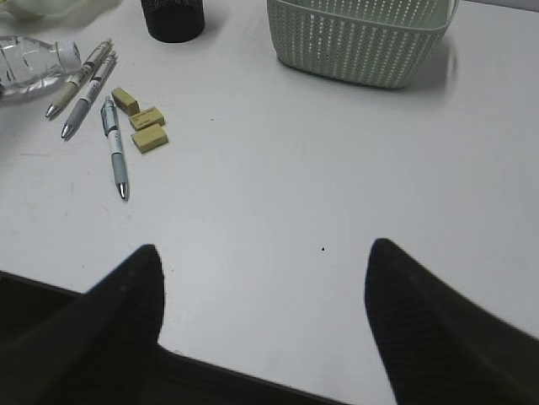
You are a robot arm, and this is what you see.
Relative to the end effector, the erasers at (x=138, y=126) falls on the left.
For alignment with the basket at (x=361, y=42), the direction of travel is right.
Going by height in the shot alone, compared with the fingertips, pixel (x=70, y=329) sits lower.
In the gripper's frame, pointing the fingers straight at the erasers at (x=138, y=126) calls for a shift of 5.0 inches left and 1.9 inches down.
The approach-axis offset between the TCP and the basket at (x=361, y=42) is 14.1 inches.
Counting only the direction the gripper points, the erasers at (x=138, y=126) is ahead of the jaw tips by 12.8 inches.
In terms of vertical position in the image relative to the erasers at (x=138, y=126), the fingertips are further down.
